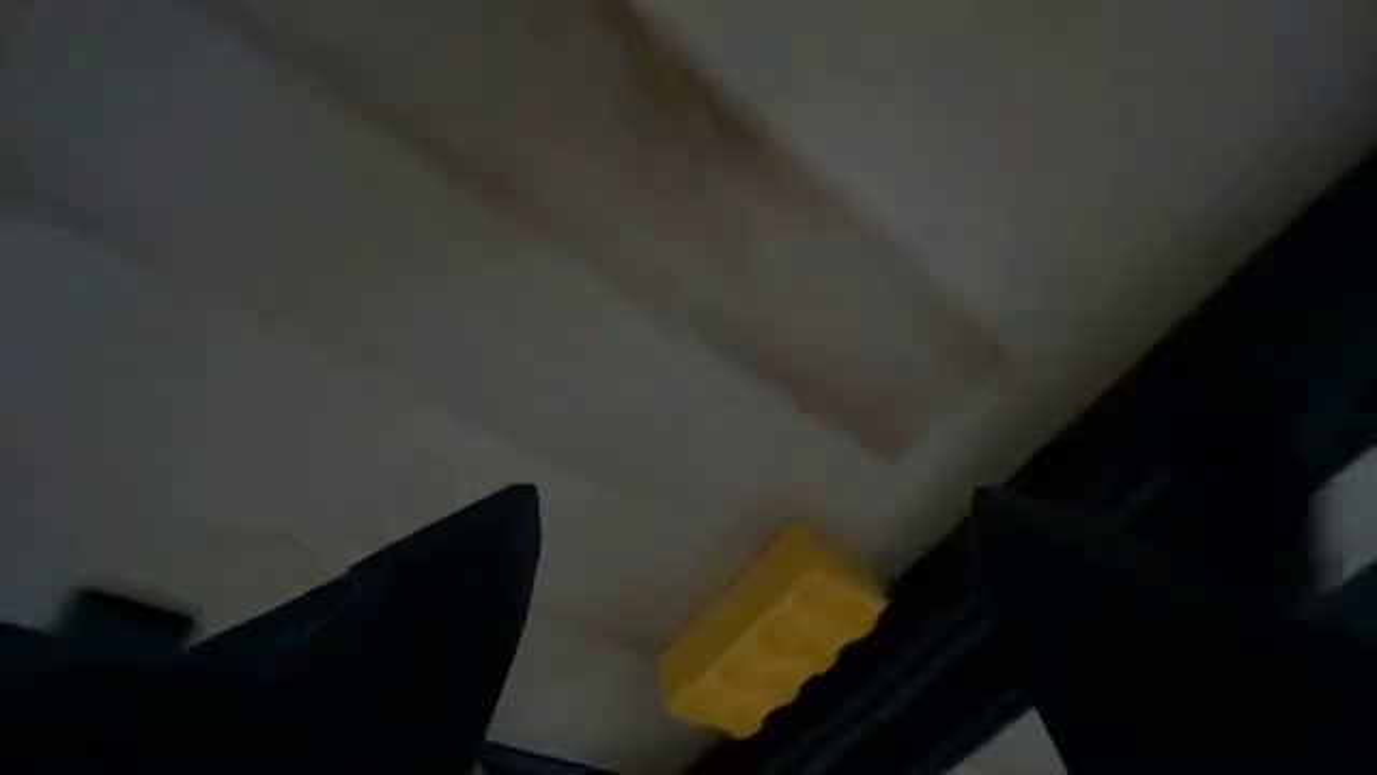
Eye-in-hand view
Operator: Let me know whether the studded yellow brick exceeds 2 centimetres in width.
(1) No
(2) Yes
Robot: (2) Yes
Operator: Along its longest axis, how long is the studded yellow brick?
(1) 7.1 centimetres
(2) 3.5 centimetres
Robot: (1) 7.1 centimetres
